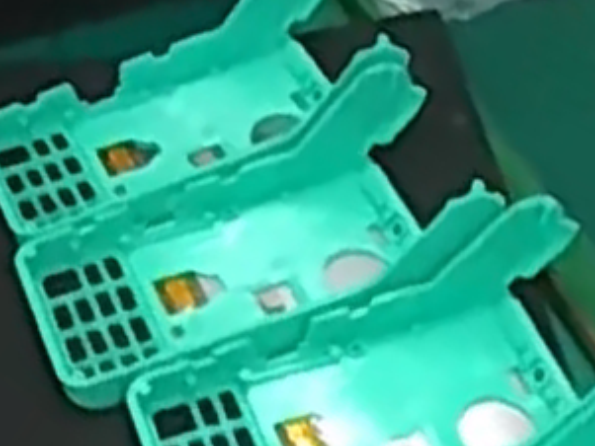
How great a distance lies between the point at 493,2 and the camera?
70.1 centimetres

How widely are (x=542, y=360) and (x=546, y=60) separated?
0.588ft

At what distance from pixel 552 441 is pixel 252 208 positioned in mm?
160

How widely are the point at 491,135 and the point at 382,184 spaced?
6.2 cm

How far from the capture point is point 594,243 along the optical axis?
0.598 meters

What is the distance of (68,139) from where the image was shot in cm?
61.4

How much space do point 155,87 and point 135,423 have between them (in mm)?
177

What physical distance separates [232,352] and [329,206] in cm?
9.3

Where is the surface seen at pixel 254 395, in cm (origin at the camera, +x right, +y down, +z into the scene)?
(-1.6, 6.2, 53.5)

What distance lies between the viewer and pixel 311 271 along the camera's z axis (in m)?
0.579

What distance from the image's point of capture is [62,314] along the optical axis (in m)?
0.559

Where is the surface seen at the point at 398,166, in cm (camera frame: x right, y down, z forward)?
(4.1, -2.3, 60.8)

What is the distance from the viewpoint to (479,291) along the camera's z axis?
1.822 ft

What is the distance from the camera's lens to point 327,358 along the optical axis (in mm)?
546

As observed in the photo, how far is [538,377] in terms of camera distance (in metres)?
0.553

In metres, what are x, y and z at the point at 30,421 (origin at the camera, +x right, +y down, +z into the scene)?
(-0.095, 0.071, 0.528)

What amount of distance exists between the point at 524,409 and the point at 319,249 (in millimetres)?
100

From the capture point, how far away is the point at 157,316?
55.9 cm
